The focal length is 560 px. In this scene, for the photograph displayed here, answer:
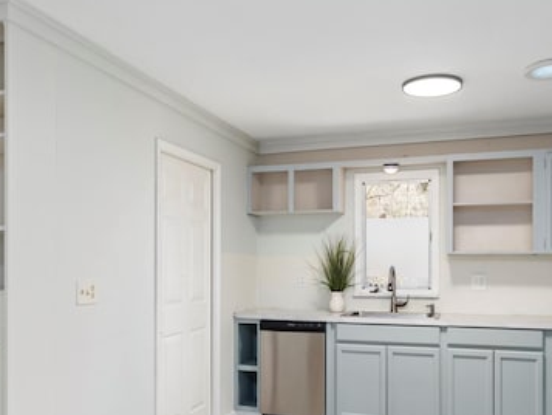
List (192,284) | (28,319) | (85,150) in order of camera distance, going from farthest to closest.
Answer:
(192,284), (85,150), (28,319)

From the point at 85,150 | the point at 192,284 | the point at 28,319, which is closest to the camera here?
the point at 28,319

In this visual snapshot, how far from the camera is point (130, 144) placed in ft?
11.0

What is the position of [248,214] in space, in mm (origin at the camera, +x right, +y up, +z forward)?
(-250, -72, 5037)

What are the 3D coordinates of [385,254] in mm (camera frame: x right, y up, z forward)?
(955, -417, 4848)

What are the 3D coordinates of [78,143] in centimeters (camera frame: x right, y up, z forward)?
(-101, 32, 290)

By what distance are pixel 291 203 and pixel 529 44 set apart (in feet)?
7.89

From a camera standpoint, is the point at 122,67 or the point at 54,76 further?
the point at 122,67

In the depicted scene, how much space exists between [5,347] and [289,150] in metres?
3.27

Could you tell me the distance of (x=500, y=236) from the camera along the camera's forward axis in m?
4.55

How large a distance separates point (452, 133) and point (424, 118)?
0.41 meters

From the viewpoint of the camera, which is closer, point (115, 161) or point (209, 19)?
point (209, 19)

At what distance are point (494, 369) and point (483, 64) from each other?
212 cm

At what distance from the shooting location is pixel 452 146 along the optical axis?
15.5 feet

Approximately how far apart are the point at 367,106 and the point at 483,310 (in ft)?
6.36

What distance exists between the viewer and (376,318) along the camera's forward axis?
440 cm

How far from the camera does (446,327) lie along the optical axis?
406 centimetres

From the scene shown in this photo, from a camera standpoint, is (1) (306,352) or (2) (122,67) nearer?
(2) (122,67)

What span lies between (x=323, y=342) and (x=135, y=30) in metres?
2.68

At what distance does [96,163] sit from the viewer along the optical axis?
303 cm

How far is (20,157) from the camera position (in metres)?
2.51

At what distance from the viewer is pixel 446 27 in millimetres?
2739

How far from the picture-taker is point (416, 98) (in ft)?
12.7
